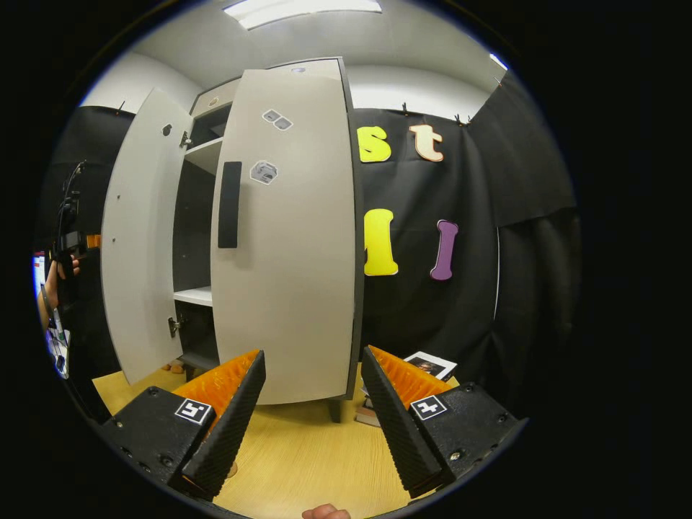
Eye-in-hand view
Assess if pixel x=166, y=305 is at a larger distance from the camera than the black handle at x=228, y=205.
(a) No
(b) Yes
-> (b) Yes
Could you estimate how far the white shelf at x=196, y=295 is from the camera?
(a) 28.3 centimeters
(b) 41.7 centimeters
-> (b) 41.7 centimeters
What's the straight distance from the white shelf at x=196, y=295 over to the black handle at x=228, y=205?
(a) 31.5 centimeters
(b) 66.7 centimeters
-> (a) 31.5 centimeters
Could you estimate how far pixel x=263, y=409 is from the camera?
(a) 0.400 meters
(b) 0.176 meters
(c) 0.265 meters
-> (a) 0.400 meters
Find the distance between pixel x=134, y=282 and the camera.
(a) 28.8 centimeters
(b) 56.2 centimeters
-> (a) 28.8 centimeters
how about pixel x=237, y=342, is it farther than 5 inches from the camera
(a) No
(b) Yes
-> (b) Yes
